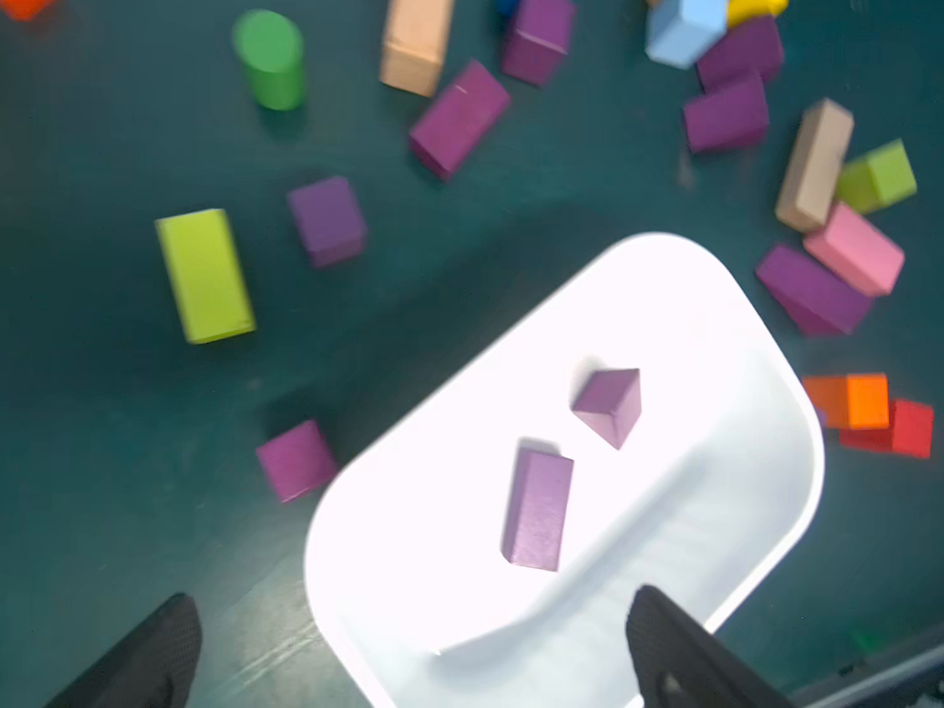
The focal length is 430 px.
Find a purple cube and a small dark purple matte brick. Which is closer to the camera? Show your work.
Purple cube: pixel (467, 109), depth ≈ 24.5 cm
Small dark purple matte brick: pixel (749, 47), depth ≈ 27.1 cm
Compare the depths: 24.5 < 27.1
Answer: purple cube
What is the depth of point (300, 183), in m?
0.242
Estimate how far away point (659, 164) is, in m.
0.282
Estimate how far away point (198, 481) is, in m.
0.227
